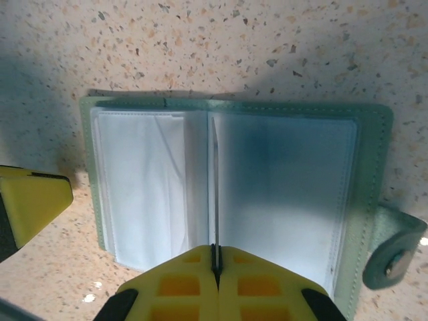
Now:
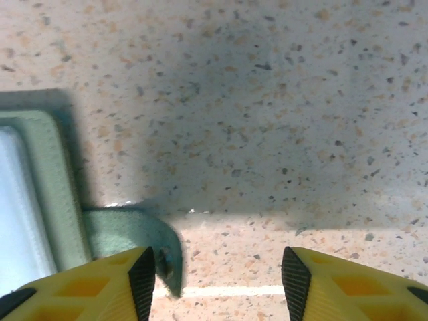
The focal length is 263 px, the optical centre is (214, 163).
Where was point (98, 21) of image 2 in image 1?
[396, 36]
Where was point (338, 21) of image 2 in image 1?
out of view
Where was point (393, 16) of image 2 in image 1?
out of view
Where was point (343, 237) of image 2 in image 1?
out of view
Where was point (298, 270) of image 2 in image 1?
on the gripper
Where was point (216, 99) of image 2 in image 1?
out of view
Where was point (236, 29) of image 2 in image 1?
out of view
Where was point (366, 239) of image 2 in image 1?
out of view
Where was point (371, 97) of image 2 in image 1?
out of view
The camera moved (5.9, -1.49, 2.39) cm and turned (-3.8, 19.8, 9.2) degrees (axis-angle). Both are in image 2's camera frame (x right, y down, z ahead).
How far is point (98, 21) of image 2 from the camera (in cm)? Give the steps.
Match in image 1: (396, 36)
Lens distortion: small
Corrected for the turn = (396, 36) rotated by (3.8, -19.8, -9.2) degrees = (268, 16)
Parallax in x = 268 - 98 = 170 px
Pixels from centre = 268 - 214 = 54 px
Depth = (focal length * move right - pixels from centre * move ahead) / parallax = (263 * 5.9 - 54 * 2.39) / 170 = (1551.7 - 129.06) / 170 = 1422.64 / 170 = 8.4 cm
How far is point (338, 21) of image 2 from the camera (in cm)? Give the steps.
Match in image 1: out of view, so can't triangulate
Depth by eye ~ 8.0 cm
